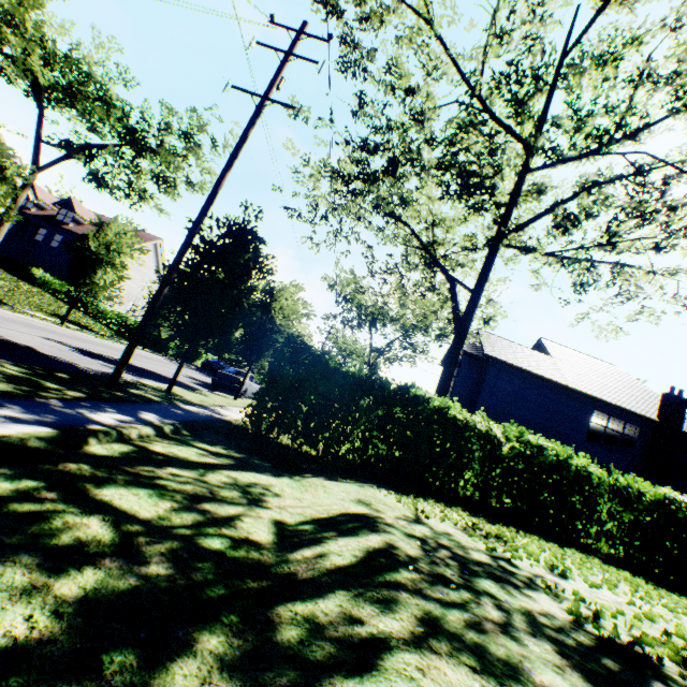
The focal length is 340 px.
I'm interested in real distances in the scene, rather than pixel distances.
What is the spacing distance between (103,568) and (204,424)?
259 inches

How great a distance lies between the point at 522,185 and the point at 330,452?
9540 mm

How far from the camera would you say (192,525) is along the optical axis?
3.50 m

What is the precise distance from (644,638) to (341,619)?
3.64 m

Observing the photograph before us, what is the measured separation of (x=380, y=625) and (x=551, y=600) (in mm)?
2878

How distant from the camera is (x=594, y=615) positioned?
394 centimetres

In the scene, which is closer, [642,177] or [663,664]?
[663,664]

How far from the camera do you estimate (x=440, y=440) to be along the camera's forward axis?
9898 mm

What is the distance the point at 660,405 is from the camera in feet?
64.1

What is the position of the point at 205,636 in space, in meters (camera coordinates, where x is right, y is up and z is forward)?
(-0.85, -1.80, 2.11)

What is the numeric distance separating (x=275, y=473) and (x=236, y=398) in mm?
11848

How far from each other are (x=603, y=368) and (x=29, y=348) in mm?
30588

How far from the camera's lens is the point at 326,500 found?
5.85m

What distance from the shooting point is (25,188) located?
20.4 meters

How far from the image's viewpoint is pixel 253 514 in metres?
4.34

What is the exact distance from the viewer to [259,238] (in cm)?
1170

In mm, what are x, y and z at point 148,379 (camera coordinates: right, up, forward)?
(-7515, -1387, 13250)

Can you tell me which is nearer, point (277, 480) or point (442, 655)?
point (442, 655)

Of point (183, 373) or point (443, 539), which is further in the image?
point (183, 373)

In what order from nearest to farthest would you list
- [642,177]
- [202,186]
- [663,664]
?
[663,664]
[642,177]
[202,186]

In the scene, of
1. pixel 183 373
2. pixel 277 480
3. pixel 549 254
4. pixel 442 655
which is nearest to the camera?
pixel 442 655

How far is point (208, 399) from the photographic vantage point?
13.7 m

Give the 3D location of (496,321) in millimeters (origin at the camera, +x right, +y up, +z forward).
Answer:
(5831, 839, 13094)
